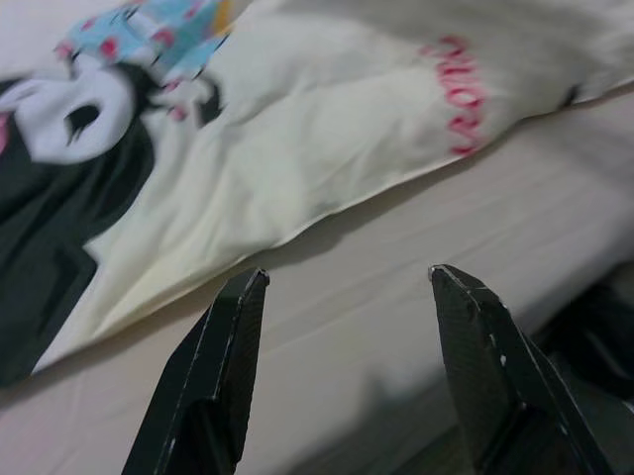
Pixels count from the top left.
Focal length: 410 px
Camera distance of the point at (x=167, y=321)?
A. 4.2 inches
B. 11.7 inches
C. 5.9 inches
D. 8.3 inches
Answer: D. 8.3 inches
Would the point at (x=44, y=69) be more than 4 inches from the camera in this shot?
A. Yes
B. No
Answer: A. Yes
Out of the point at (x=182, y=237) and the point at (x=167, y=381), which is closer in?
A. the point at (x=167, y=381)
B. the point at (x=182, y=237)
Answer: A. the point at (x=167, y=381)
Between the point at (x=159, y=204) and the point at (x=443, y=309), what's closest to the camera?
A. the point at (x=159, y=204)
B. the point at (x=443, y=309)
Answer: B. the point at (x=443, y=309)
For the log: distance between the point at (x=341, y=350) and the point at (x=167, y=381)?
A. 3.0 inches
B. 5.8 inches
Answer: B. 5.8 inches
Depth estimate for the point at (x=341, y=350), please.
A. 16.0 inches
B. 8.2 inches
C. 31.0 inches
Answer: B. 8.2 inches
